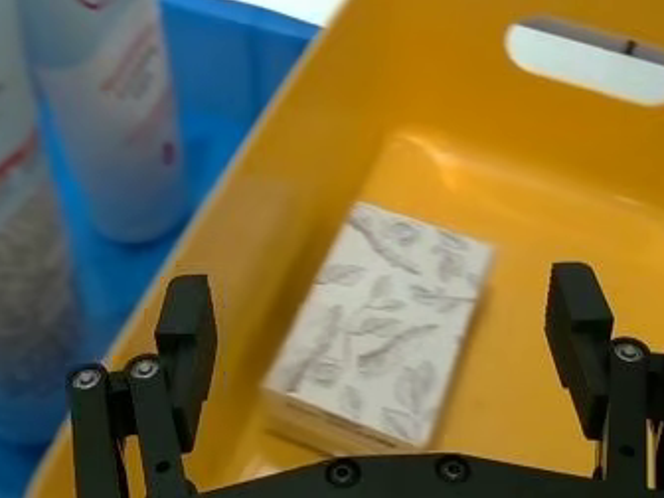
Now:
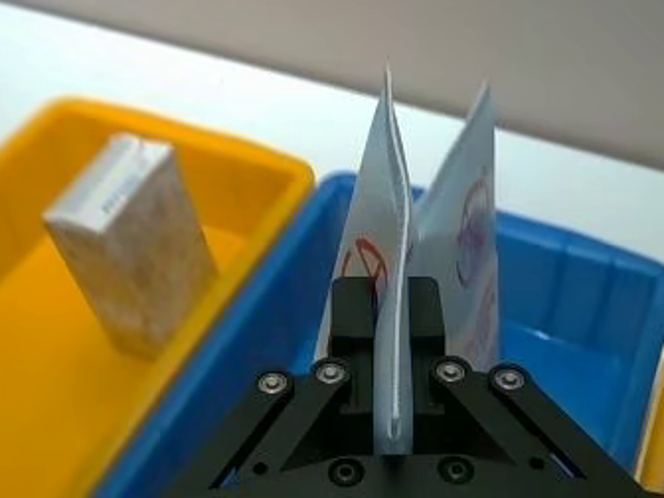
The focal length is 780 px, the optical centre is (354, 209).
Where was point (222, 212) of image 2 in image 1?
out of view
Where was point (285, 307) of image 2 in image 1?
out of view
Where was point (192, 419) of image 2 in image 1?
out of view
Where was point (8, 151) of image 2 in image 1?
out of view
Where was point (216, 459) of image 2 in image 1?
on the gripper
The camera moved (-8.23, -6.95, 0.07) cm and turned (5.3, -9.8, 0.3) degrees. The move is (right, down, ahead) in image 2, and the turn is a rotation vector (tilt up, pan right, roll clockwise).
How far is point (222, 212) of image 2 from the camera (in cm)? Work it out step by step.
Match in image 1: out of view, so can't triangulate
Depth by eye ~ 46.8 cm
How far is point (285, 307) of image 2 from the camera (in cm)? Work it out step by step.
Match in image 1: out of view, so can't triangulate
Depth by eye ~ 39.1 cm
